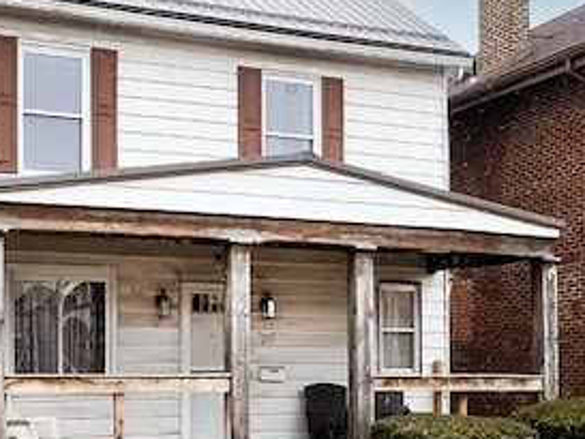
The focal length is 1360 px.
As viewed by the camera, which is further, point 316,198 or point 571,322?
point 571,322

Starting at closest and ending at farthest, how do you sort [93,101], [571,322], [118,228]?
[118,228], [93,101], [571,322]

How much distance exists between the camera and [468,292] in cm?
2206

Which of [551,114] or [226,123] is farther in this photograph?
[551,114]

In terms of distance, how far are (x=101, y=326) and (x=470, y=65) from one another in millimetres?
6053

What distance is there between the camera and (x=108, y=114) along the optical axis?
15.8 m

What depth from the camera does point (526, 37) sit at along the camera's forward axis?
2234cm

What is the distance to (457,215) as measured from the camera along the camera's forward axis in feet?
48.4

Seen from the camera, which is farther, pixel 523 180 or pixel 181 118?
pixel 523 180

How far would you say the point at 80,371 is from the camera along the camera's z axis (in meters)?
15.6

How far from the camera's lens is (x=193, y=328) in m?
16.4

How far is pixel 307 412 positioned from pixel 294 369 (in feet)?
1.81

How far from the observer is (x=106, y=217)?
12810 millimetres

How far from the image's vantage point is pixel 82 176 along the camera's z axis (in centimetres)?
1263

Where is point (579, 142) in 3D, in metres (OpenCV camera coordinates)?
(4.20, -1.13, 20.06)

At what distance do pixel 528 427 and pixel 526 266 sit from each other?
24.9 ft

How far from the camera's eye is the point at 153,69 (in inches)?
635

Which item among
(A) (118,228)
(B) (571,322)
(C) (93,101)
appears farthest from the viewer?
(B) (571,322)

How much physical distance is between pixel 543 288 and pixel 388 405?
2524mm

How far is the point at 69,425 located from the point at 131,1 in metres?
4.89

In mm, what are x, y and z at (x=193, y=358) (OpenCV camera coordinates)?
(-1180, 1661, 16361)

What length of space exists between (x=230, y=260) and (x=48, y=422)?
2913 millimetres

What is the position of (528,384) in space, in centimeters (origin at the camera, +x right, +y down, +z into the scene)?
(257, 180, 1507)
